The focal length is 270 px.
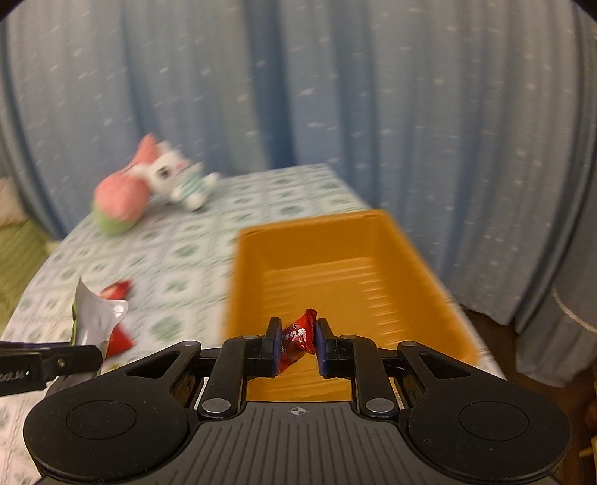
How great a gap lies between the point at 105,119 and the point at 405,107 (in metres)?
1.023

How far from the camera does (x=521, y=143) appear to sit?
688 millimetres

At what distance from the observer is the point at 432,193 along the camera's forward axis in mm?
809

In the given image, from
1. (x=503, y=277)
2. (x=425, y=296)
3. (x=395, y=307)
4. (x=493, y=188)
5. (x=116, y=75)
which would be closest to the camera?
(x=425, y=296)

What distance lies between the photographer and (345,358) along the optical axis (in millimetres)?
90

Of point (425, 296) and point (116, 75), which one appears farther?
point (116, 75)

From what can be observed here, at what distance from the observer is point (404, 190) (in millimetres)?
853

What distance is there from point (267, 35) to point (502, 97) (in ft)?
2.552

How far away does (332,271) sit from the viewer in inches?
15.61

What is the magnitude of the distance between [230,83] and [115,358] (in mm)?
700

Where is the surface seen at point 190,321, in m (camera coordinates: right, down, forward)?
(-0.140, 0.082, 0.344)

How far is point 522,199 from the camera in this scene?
2.570ft

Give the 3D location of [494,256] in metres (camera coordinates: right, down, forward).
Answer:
(0.837, -0.009, 0.979)

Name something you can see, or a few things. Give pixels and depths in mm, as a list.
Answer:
- small red candy [299,338]: 128 mm

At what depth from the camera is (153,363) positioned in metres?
0.075

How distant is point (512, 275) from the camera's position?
95.0cm

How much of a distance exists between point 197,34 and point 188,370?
93.1cm

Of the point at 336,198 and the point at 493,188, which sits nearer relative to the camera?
the point at 336,198
